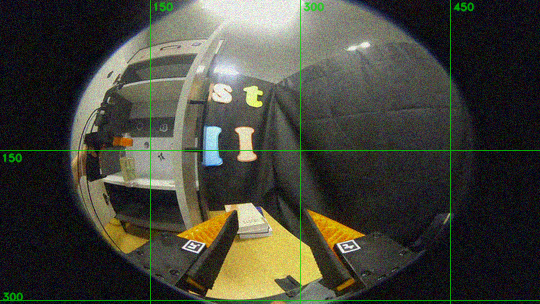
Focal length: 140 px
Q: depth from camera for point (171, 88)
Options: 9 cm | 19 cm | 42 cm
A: 42 cm
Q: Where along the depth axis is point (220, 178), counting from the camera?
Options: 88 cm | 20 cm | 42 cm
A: 88 cm
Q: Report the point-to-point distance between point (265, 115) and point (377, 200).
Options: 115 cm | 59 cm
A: 115 cm
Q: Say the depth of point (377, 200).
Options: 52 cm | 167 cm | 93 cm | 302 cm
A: 52 cm
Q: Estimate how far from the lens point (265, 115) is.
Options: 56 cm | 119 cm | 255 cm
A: 119 cm
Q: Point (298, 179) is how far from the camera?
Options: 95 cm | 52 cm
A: 95 cm
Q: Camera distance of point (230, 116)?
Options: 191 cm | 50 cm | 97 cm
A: 97 cm
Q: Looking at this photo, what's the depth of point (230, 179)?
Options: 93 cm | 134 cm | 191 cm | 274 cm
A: 93 cm
